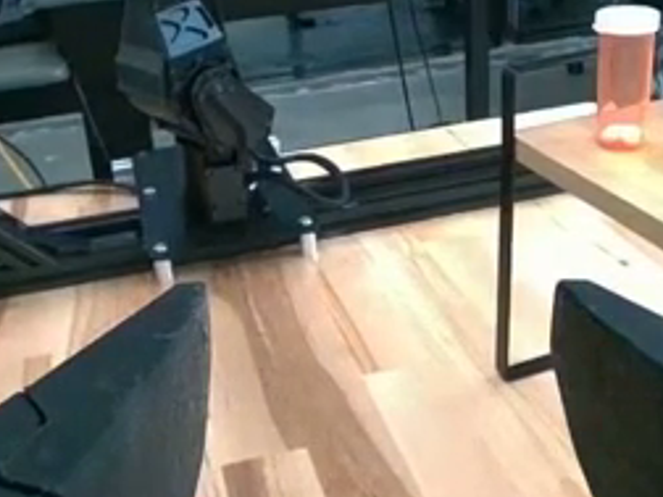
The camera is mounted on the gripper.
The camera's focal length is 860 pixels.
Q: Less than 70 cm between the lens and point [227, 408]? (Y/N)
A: Y
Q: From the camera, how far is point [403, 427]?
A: 44.5 cm
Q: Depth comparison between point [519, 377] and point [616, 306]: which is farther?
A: Point [519, 377]
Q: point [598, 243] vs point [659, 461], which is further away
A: Point [598, 243]
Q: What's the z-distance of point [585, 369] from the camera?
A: 9.6 cm
